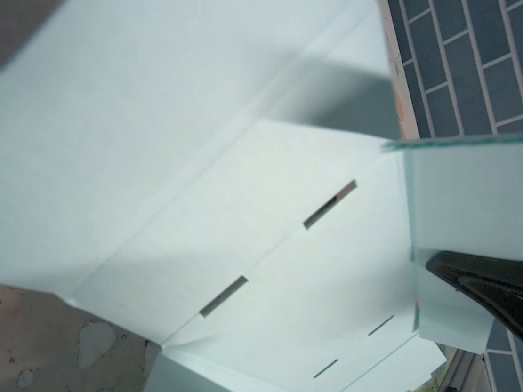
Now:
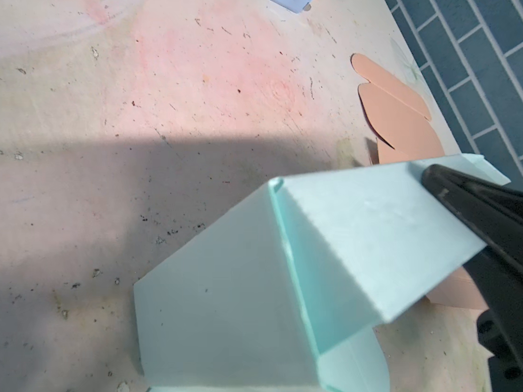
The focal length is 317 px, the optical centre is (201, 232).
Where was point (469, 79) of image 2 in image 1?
[446, 84]
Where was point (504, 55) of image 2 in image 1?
[482, 67]
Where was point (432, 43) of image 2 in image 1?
[420, 39]
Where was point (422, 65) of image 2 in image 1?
[406, 61]
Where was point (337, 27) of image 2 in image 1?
hidden
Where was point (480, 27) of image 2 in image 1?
[467, 32]
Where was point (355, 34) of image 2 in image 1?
hidden
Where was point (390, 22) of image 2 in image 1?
[385, 7]
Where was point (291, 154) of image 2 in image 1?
hidden
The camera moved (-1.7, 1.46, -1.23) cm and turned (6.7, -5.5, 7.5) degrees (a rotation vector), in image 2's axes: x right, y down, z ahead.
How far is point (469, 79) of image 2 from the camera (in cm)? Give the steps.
Same point in image 1: (446, 84)
Lens distortion: small, but non-square pixels can throw off triangulation
Depth ≈ 57.2 cm
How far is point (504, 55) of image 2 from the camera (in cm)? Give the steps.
Same point in image 1: (482, 67)
Lens distortion: small, but non-square pixels can throw off triangulation
Depth ≈ 53.3 cm
